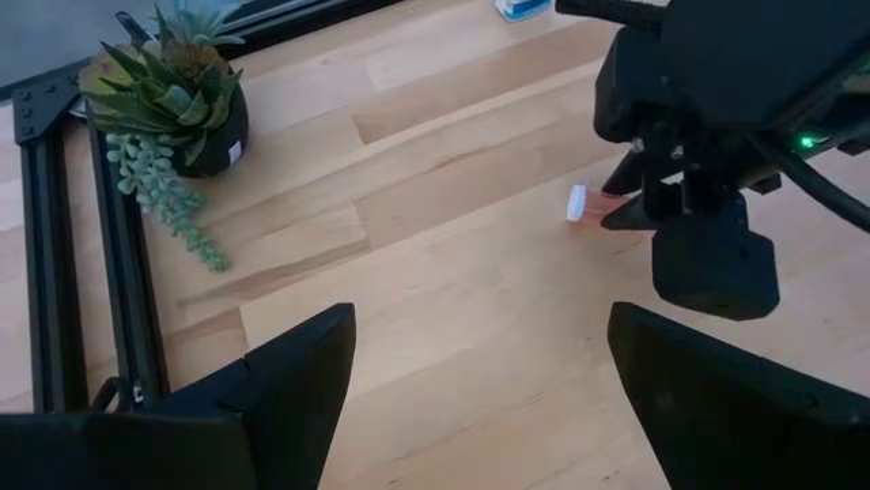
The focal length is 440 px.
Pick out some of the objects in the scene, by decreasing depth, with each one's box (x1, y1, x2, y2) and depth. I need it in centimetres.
1. black metal frame: [0, 0, 401, 412], 38.3 cm
2. potted succulent plant: [79, 3, 249, 271], 27.6 cm

